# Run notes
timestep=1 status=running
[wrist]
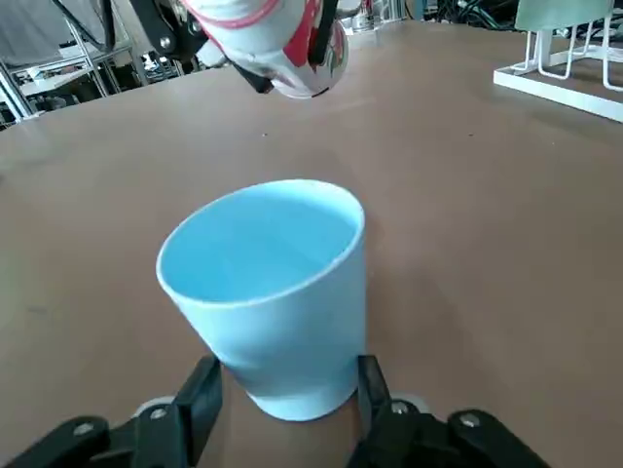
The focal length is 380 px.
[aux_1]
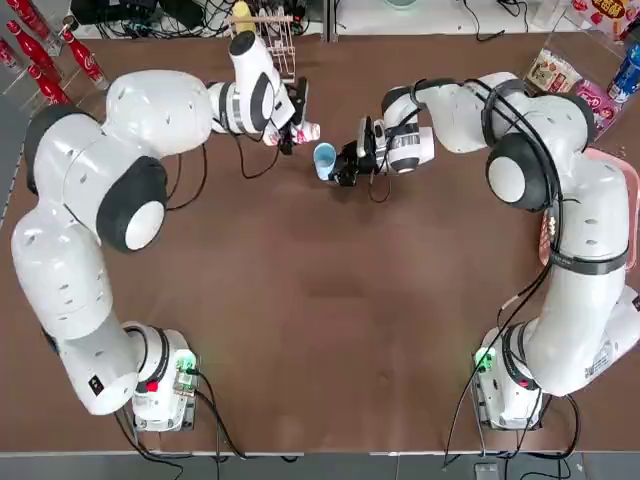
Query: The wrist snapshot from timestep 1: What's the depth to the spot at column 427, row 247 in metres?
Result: 0.239 m
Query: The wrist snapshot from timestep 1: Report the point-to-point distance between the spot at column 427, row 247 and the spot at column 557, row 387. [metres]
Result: 0.107 m
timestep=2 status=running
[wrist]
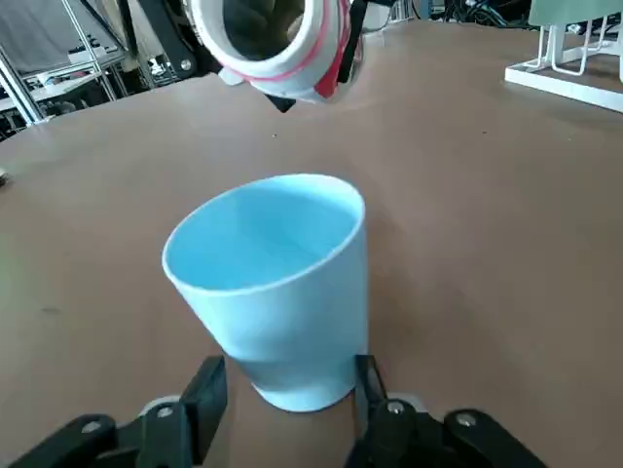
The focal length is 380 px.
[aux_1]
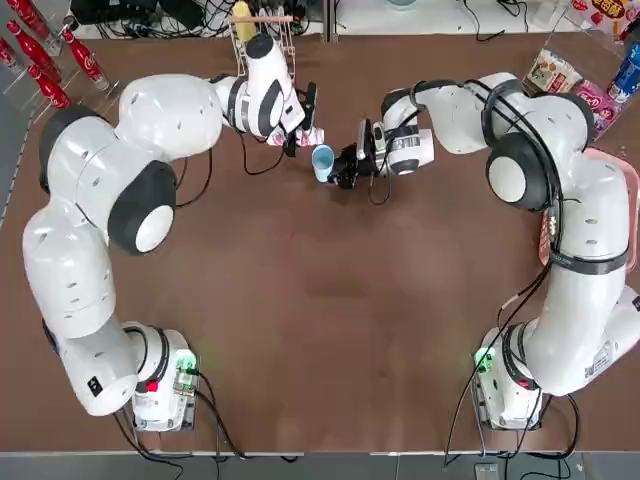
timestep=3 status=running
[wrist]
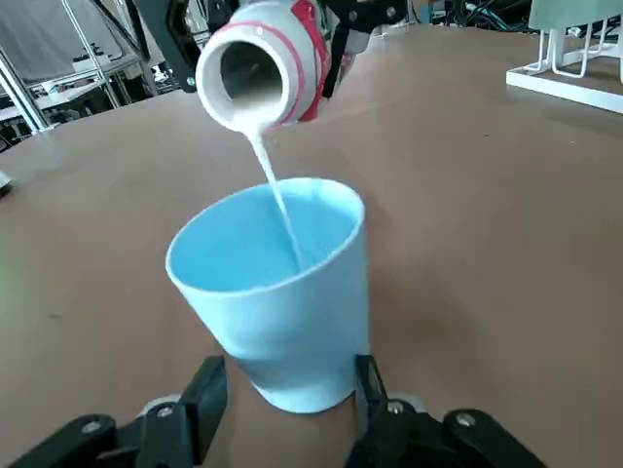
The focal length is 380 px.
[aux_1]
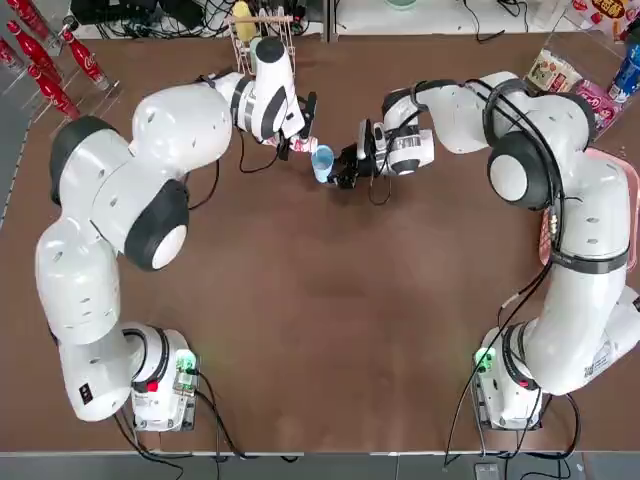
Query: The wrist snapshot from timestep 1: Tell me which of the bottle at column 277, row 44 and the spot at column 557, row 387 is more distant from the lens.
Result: the bottle at column 277, row 44
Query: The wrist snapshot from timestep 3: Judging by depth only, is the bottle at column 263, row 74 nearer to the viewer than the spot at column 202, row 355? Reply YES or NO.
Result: YES
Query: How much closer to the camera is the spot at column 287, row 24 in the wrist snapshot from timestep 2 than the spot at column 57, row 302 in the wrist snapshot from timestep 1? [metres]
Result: 0.082 m
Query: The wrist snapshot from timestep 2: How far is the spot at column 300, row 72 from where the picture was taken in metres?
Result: 0.167 m
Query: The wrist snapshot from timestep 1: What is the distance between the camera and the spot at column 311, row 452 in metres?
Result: 0.151 m
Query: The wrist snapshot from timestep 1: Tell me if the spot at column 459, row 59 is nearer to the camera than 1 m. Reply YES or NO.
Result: YES
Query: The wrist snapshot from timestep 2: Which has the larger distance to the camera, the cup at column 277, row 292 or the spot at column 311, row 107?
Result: the spot at column 311, row 107
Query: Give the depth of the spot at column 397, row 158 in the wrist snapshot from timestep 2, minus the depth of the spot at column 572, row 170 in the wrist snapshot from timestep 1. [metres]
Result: 0.077 m
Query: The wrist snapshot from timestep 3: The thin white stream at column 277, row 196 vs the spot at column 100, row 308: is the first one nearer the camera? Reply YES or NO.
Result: YES
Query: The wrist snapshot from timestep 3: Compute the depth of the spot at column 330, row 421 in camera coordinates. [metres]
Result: 0.161 m
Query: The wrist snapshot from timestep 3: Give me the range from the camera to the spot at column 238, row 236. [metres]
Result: 0.171 m
